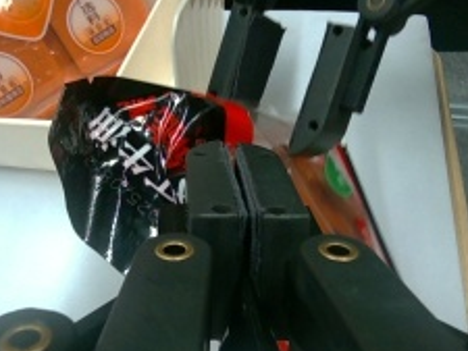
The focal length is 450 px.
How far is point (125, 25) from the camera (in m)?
0.278
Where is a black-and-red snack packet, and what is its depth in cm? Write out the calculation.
Position in the image: (130, 123)
Endpoints: (67, 209), (180, 90)
Size in the image = √((180 - 67)² + (209 - 90)²) = 164 px
Real size ≈ 4.4 cm
Distance from the camera = focal length × real size / size in the image = 450 × 4.4 / 164 = 12.1 cm
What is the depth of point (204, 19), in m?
0.232
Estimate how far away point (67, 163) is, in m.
0.121
